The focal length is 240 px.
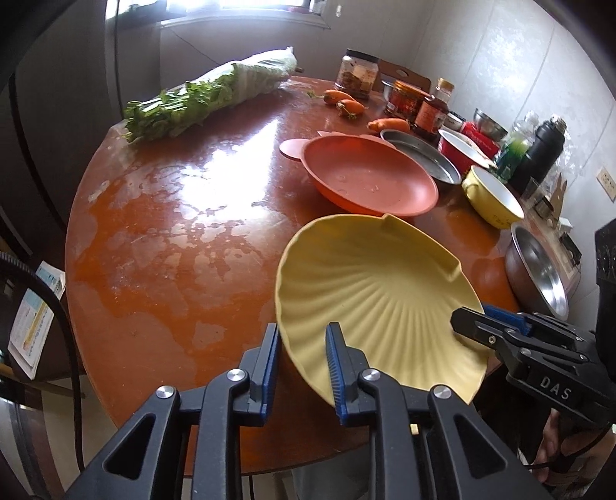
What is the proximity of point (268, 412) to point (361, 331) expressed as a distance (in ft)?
0.268

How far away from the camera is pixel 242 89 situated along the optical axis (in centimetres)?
27.8

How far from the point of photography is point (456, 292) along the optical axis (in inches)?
6.09

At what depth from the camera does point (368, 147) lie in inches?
9.95

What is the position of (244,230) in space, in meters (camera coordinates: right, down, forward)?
(-0.045, -0.028, 0.169)

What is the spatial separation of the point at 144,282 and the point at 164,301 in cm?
2.2

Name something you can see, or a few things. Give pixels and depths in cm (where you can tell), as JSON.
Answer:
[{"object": "round wooden table", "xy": [162, 239], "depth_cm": 15.1}, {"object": "dark bottle", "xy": [539, 154]}, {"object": "pale yellow shell-shaped plate", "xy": [377, 285], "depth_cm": 15.8}, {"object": "orange-red plate", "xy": [370, 177], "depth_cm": 25.1}]

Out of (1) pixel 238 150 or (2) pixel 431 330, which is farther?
(1) pixel 238 150

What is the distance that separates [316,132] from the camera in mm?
295

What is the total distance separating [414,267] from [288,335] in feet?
0.373

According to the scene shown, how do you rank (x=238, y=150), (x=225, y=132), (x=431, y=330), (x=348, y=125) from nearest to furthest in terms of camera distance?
(x=431, y=330), (x=238, y=150), (x=225, y=132), (x=348, y=125)

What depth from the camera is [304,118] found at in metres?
0.324

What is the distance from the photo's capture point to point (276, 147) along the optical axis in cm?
24.8

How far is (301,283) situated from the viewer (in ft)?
0.433

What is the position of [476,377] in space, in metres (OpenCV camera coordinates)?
(0.109, 0.069, 0.110)

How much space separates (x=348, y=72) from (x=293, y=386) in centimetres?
67.7

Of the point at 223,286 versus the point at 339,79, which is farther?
the point at 339,79

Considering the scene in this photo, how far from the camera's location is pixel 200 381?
0.352ft
